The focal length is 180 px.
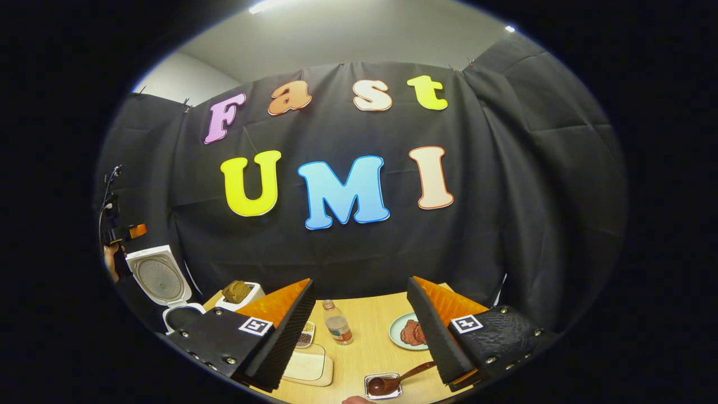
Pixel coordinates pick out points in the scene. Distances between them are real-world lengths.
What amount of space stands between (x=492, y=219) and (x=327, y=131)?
0.898m

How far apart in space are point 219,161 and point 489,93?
1509 millimetres

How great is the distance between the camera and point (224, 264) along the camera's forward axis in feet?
2.325

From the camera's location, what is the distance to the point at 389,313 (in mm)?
552

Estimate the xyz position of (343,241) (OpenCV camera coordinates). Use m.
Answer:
(-0.076, 0.176, 0.751)

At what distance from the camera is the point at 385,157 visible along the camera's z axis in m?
0.745

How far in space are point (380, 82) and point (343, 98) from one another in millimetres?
235

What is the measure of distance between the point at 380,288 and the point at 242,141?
104.6cm

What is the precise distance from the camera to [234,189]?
2.312 ft

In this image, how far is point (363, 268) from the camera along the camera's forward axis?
2.493ft

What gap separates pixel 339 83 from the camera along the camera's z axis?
722 millimetres

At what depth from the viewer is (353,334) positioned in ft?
1.505

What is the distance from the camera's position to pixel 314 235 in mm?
744

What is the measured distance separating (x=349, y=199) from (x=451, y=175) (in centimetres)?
48.4

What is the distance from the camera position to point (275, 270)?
740mm

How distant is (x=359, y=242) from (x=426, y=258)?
32.7 centimetres

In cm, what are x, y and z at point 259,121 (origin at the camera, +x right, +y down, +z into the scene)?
(-50.4, -46.8, 70.2)

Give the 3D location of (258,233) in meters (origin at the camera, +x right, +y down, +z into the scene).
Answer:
(-0.471, 0.150, 0.728)
